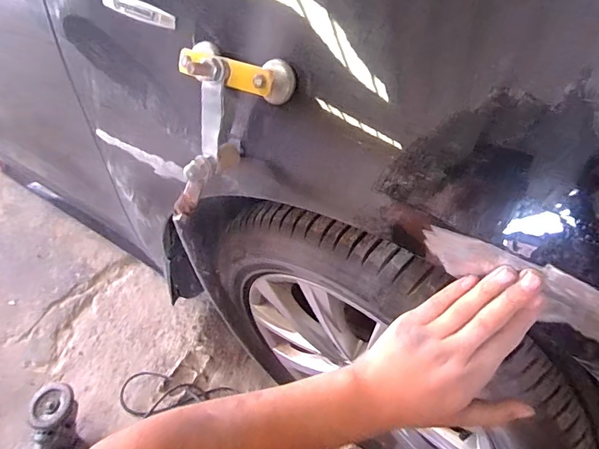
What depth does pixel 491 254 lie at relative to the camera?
0.306 meters

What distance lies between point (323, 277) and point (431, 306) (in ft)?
0.562

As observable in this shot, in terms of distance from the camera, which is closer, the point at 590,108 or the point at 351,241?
the point at 590,108

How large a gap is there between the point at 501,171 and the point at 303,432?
0.836 feet

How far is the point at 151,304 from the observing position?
3.734 ft

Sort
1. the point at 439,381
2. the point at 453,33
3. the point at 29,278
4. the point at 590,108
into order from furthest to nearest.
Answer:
the point at 29,278, the point at 453,33, the point at 439,381, the point at 590,108

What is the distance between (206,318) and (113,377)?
25.5cm

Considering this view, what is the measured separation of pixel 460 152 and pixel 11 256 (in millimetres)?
1444

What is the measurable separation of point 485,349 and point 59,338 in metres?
1.106

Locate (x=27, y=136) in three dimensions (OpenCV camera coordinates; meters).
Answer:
(-1.015, -0.328, 1.561)

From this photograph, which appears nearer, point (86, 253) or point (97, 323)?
point (97, 323)

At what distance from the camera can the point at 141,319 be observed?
1.115m

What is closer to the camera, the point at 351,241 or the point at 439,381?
the point at 439,381

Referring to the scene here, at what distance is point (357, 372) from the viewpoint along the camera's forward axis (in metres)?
0.361

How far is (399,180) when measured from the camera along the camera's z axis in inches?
12.40

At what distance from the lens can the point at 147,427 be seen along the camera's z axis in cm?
34.9

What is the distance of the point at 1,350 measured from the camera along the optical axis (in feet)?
3.511

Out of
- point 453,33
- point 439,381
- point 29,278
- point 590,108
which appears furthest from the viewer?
point 29,278

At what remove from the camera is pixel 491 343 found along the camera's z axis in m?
0.319

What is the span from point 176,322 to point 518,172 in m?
0.985

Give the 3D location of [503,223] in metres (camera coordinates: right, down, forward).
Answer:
(0.143, -0.001, 0.293)

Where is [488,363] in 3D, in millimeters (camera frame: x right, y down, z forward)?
(145, 108, 323)

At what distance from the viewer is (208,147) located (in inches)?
14.49
